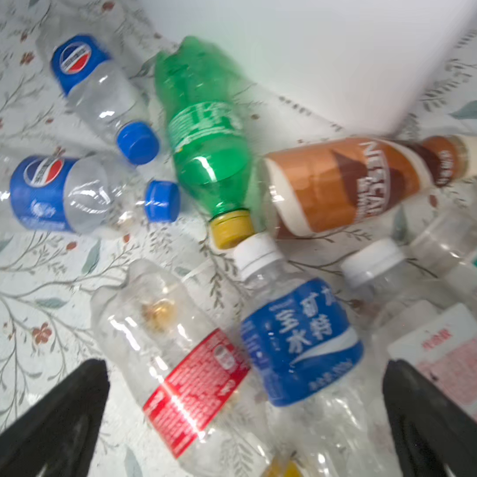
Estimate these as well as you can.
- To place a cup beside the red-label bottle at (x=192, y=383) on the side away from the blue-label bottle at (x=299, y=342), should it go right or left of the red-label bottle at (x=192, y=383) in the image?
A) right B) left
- B
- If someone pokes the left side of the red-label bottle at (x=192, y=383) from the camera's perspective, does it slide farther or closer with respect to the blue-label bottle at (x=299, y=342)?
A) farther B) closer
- B
